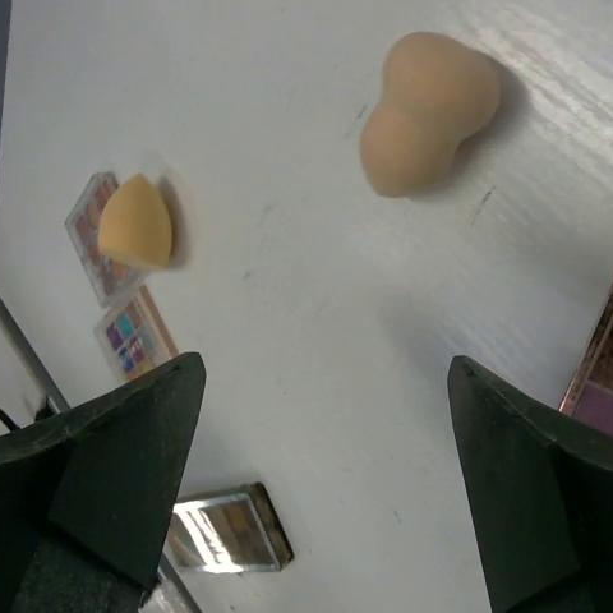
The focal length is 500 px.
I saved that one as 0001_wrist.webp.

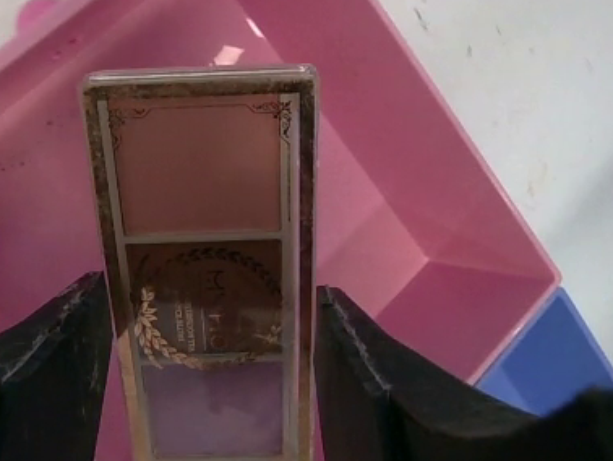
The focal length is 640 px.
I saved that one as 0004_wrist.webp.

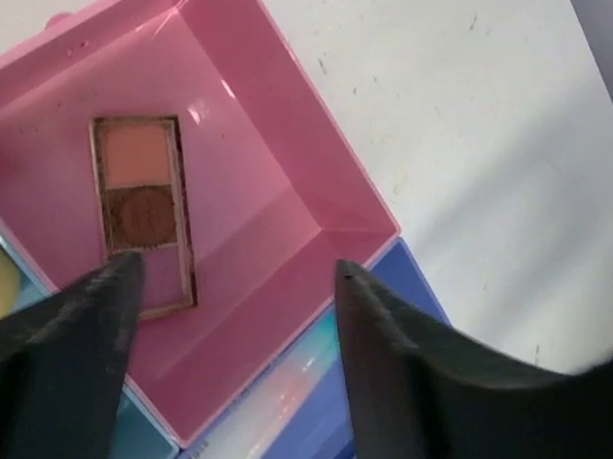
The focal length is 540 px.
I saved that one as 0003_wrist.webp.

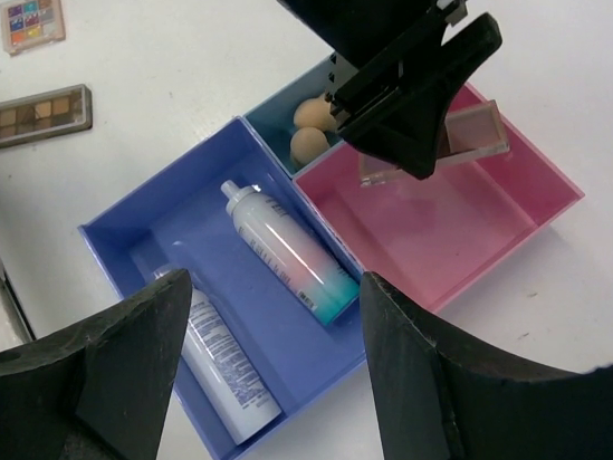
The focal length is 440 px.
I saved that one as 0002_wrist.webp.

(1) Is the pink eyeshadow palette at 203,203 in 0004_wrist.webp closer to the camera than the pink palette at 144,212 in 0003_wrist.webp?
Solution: yes
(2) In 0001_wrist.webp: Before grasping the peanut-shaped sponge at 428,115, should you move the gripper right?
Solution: yes
